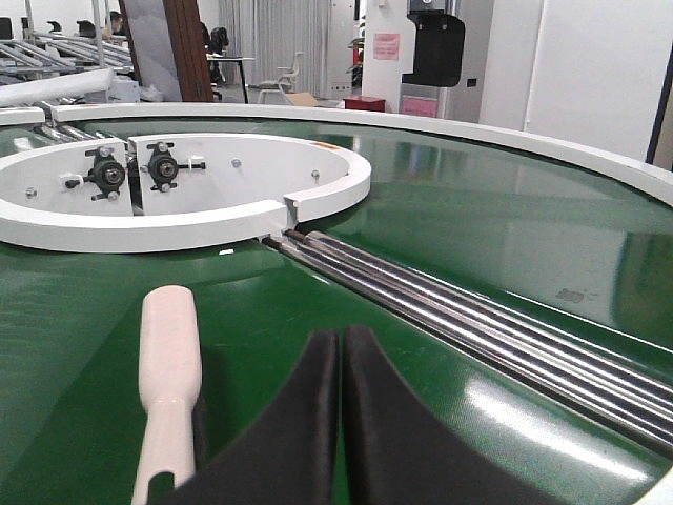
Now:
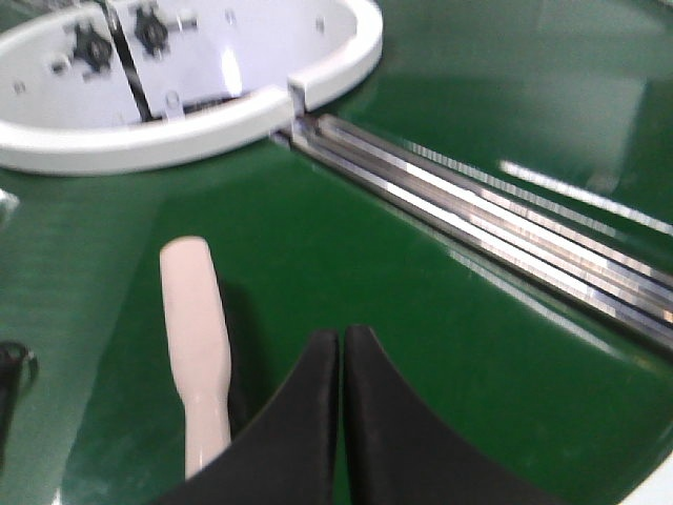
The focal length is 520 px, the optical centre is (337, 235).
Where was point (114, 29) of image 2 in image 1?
[130, 160]
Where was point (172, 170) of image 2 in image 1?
[164, 257]
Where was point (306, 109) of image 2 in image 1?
[297, 223]
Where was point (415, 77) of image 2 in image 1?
[398, 213]
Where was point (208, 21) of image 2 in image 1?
[216, 167]
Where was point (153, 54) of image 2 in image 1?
[160, 189]
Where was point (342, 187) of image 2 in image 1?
[325, 282]
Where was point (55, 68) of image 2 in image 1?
[68, 184]
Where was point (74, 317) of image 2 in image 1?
[39, 362]
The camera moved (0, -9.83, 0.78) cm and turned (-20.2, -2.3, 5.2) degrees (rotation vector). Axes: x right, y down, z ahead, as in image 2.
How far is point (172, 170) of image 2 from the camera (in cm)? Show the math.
In image 1: (164, 257)
Lens distortion: small
Without the rotation = (164, 257) rotated by (20.2, 2.3, -5.2) degrees = (174, 85)
Shift in y = 85 - 170 = -85 px
Pixels from centre = 85 - 235 = -150 px
Depth = (focal length · move down - pixels from centre · move ahead) / shift = (520 · (-9.83) - (-150) · 0.78) / (-85) = (-5111.6 - (-117)) / (-85) = -4994.6 / (-85) = 58.8 cm
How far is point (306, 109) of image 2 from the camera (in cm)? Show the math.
In image 1: (297, 223)
Lens distortion: small
Without the rotation = (297, 223) rotated by (20.2, 2.3, -5.2) degrees = (306, 34)
Shift in y = 34 - 109 = -75 px
Pixels from centre = 34 - 235 = -201 px
Depth = (focal length · move down - pixels from centre · move ahead) / shift = (520 · (-9.83) - (-201) · 0.78) / (-75) = (-5111.6 - (-156.78)) / (-75) = -4954.82 / (-75) = 66.1 cm
